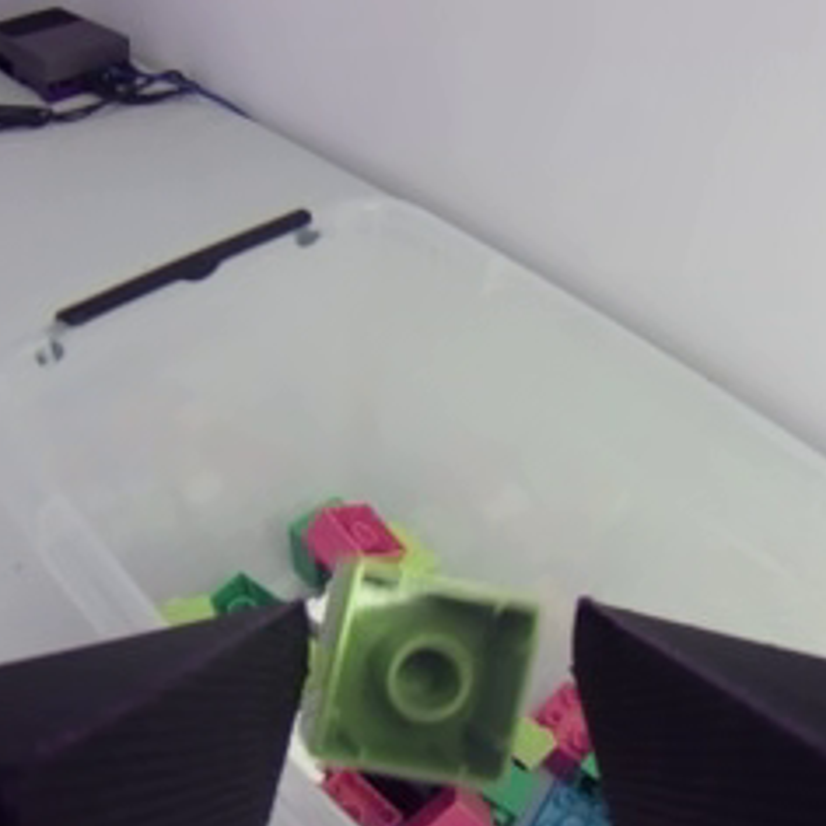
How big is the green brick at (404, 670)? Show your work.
True size ≈ 3.1 cm
Opposite edges: (324, 654), (520, 693)
Size in pixels = √((520 - 324)² + (693 - 654)²) = 200 px
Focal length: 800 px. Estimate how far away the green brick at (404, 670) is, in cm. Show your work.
Distance = focal length × true size / size in pixels = 800 × 3.1 / 200 = 12.4 cm
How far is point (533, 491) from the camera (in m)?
0.32
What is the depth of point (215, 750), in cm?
8.4
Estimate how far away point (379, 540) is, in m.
0.35
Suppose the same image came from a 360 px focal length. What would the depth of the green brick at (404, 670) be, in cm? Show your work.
Distance = focal length × true size / size in pixels = 360 × 3.1 / 200 = 5.6 cm
